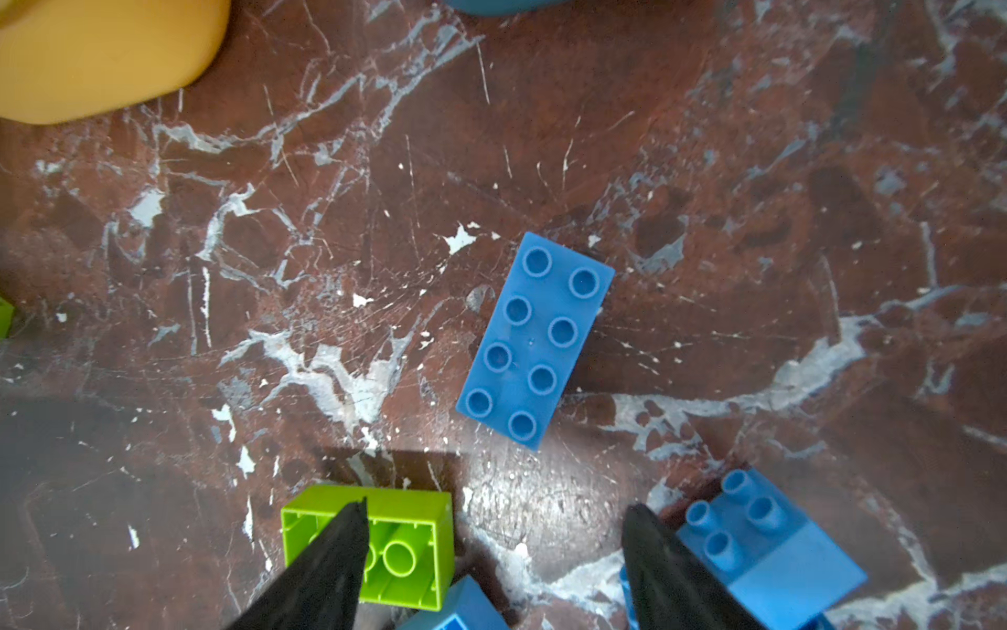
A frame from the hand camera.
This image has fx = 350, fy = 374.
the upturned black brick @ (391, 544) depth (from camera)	Not found.
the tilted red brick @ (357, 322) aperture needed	Tilted red brick not found.
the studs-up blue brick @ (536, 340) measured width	3.2 cm.
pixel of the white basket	Not in view.
